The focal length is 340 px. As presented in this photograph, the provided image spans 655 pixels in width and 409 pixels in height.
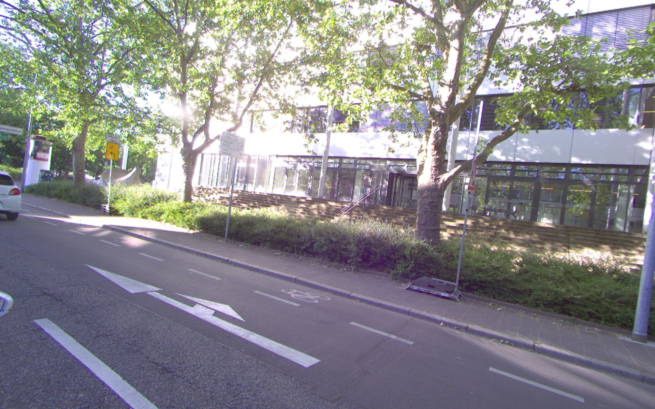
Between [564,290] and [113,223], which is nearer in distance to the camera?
[564,290]

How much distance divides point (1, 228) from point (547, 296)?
1338 cm

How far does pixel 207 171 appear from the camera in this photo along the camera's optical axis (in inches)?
1326

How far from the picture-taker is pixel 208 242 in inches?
431

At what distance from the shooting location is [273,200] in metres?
21.3

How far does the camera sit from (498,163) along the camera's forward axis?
19.2 metres

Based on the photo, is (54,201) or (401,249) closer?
(401,249)

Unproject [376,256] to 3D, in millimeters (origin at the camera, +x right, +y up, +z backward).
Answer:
(1250, -1087, -8838)

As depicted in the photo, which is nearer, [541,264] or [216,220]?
[541,264]

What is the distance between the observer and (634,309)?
637cm

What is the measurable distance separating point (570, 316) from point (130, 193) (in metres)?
16.7

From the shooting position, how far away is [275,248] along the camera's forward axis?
34.9 ft

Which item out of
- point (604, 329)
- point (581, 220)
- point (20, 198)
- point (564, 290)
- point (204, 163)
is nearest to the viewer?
point (604, 329)

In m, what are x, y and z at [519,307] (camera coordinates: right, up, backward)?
(3.93, -1.88, -6.95)

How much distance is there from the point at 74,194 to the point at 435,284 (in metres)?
19.0

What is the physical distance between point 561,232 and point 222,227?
42.9 feet

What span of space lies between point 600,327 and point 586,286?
94 cm

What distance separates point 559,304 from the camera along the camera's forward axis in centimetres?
678

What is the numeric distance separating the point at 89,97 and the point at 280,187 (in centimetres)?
1423

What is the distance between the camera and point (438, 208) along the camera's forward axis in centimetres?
869

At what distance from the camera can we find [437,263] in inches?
316

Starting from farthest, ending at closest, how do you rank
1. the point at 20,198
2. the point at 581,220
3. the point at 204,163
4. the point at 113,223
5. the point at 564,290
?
the point at 204,163 → the point at 581,220 → the point at 113,223 → the point at 20,198 → the point at 564,290

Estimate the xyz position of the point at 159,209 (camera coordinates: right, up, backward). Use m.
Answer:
(-7.01, 0.18, -13.90)
